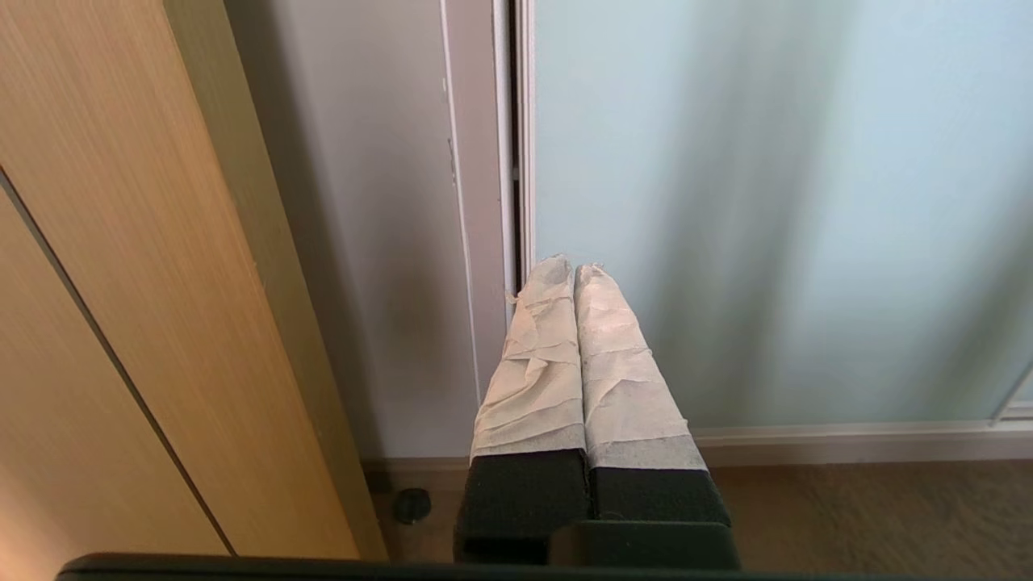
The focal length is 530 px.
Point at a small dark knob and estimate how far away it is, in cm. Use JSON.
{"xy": [411, 505], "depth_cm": 85.0}
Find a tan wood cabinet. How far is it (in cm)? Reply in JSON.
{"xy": [120, 307], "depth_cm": 32.2}
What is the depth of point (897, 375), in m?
0.817
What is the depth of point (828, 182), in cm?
63.4
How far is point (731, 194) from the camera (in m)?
0.641
